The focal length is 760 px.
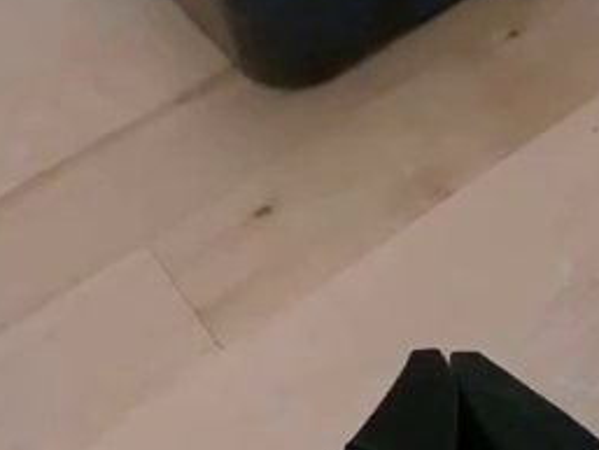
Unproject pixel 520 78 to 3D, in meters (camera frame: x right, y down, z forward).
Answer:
(0.077, -0.051, 0.258)

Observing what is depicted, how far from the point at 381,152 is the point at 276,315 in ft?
0.217

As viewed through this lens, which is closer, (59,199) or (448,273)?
(448,273)

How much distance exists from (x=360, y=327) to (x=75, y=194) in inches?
4.22

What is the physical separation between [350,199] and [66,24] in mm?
140

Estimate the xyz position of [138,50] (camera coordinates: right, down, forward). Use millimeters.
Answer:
(-59, -65, 290)

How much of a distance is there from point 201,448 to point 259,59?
129 mm

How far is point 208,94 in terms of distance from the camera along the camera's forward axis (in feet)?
0.896

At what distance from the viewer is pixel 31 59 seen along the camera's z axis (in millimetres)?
295

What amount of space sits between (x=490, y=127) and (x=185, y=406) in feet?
0.432

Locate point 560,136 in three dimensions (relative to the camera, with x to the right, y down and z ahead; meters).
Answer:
(0.086, -0.029, 0.243)

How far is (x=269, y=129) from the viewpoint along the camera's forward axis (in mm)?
261

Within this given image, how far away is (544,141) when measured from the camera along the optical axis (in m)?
0.243

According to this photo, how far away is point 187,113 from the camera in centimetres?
27.0

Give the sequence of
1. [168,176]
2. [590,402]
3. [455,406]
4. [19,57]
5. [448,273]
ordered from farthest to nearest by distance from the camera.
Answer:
1. [19,57]
2. [168,176]
3. [448,273]
4. [590,402]
5. [455,406]

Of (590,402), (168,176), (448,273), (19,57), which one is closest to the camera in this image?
(590,402)

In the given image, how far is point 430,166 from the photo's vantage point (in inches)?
9.59

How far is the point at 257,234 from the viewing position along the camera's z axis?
23.9 centimetres

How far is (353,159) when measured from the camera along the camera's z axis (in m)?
0.249

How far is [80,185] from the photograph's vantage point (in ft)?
0.850

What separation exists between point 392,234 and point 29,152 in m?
0.130

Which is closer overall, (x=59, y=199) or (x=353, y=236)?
(x=353, y=236)

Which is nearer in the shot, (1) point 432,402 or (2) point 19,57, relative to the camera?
(1) point 432,402
